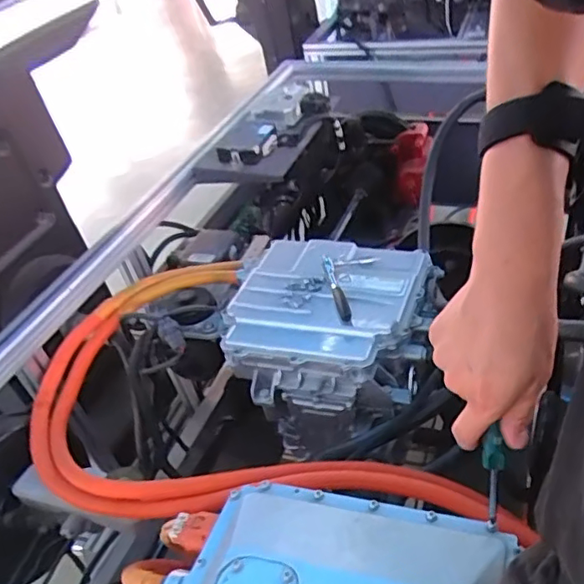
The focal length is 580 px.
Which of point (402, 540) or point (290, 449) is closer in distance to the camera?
point (402, 540)

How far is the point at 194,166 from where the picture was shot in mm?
1256

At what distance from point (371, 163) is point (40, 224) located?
838 mm

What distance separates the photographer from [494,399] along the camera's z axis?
1.150 feet

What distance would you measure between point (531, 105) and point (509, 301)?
0.117m

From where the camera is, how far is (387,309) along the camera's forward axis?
796 millimetres

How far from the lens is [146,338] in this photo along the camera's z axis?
3.299 feet

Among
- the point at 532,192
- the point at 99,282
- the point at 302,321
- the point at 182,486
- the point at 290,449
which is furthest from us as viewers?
the point at 99,282

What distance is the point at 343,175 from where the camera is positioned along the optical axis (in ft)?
5.326

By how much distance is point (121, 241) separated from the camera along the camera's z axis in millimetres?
1103

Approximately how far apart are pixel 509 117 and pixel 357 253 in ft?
1.788

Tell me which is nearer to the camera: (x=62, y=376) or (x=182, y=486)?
(x=182, y=486)

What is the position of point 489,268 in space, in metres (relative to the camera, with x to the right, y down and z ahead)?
(0.124, -0.014, 0.352)

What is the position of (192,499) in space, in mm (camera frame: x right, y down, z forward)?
(-115, 243, 665)

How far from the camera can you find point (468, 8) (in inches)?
88.41

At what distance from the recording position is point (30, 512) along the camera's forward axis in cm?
83.7

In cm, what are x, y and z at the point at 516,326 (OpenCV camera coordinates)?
(13.9, 2.1, 34.3)

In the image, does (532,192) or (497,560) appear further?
(497,560)

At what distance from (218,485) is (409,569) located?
0.268m

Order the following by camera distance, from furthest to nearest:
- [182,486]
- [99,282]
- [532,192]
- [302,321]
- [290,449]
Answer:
1. [99,282]
2. [290,449]
3. [302,321]
4. [182,486]
5. [532,192]

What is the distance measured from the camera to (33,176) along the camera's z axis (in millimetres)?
1205

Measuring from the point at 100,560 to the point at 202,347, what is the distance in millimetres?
454

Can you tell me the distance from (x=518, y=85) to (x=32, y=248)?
1.052 meters
